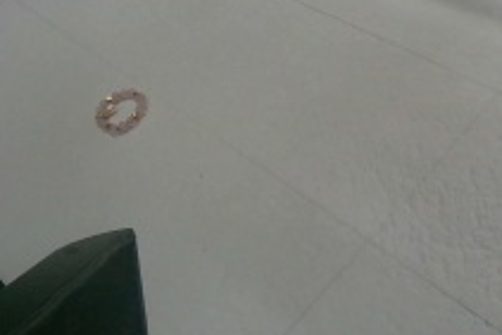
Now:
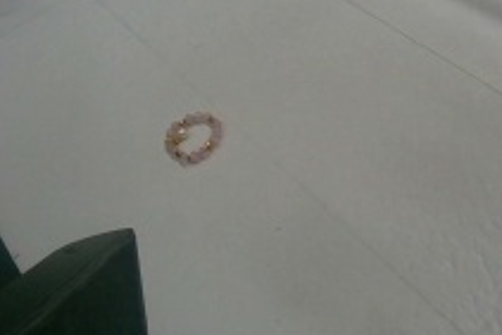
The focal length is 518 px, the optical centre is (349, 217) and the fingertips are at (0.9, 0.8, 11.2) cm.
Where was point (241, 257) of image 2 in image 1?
[171, 204]
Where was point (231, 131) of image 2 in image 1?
[154, 101]
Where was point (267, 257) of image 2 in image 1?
[194, 200]
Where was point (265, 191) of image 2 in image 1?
[188, 147]
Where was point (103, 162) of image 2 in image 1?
[41, 143]
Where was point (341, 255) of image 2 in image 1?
[257, 189]
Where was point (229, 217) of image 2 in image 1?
[158, 173]
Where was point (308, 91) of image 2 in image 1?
[221, 60]
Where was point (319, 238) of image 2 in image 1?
[238, 178]
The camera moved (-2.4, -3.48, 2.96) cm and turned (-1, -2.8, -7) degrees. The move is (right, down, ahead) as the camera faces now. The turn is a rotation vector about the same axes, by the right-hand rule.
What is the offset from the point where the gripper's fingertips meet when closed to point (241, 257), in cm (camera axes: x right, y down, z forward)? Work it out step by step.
Same point in image 1: (171, 204)
Lens distortion: small
Without the rotation = (171, 204) rotated by (1, 2.8, 7) degrees = (202, 175)
Parallax in y = 175 - 257 = -82 px
Pixels from centre = 175 - 217 = -42 px
Depth = (focal length * move down - pixels from centre * move ahead) / parallax = (518 * (-3.48) - (-42) * 2.96) / (-82) = (-1802.64 - (-124.32)) / (-82) = -1678.32 / (-82) = 20.5 cm
Right of the camera = (x - centre x) * depth / focal length = (241 - 349) * 20.5 / 518 = -4.3 cm
Down from the camera = (y - centre y) * depth / focal length = (257 - 217) * 20.5 / 518 = 1.6 cm
From the fingertips = (right, down, depth) - fingertips = (-4.3, 1.6, 20.5) - (0.9, 0.8, 11.2) = (-5.2, 0.8, 9.3) cm
Is that point where the fingertips would close? no
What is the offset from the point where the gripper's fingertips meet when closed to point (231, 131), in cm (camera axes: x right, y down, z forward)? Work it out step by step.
Same point in image 1: (154, 101)
Lens distortion: small
Without the rotation = (154, 101) rotated by (1, 2.8, 7) degrees = (197, 72)
Parallax in y = 72 - 131 = -59 px
Pixels from centre = 72 - 217 = -145 px
Depth = (focal length * move down - pixels from centre * move ahead) / parallax = (518 * (-3.48) - (-145) * 2.96) / (-59) = (-1802.64 - (-429.2)) / (-59) = -1373.44 / (-59) = 23.3 cm
Right of the camera = (x - centre x) * depth / focal length = (231 - 349) * 23.3 / 518 = -5.3 cm
Down from the camera = (y - centre y) * depth / focal length = (131 - 217) * 23.3 / 518 = -3.9 cm
From the fingertips = (right, down, depth) - fingertips = (-5.3, -3.9, 23.3) - (0.9, 0.8, 11.2) = (-6.2, -4.7, 12.1) cm
Is that point where the fingertips would close? no
